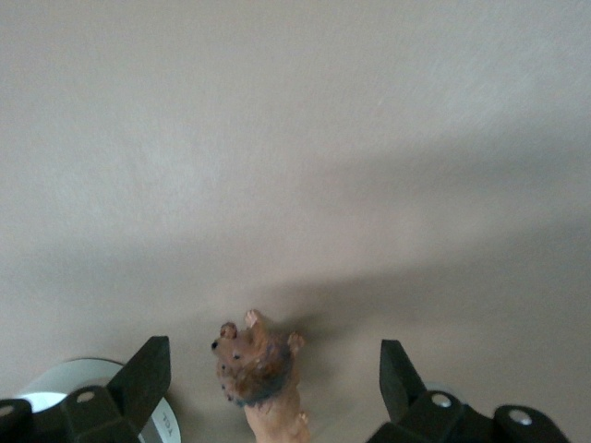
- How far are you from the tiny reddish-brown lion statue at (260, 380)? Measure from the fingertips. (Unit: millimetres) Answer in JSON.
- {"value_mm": 11}
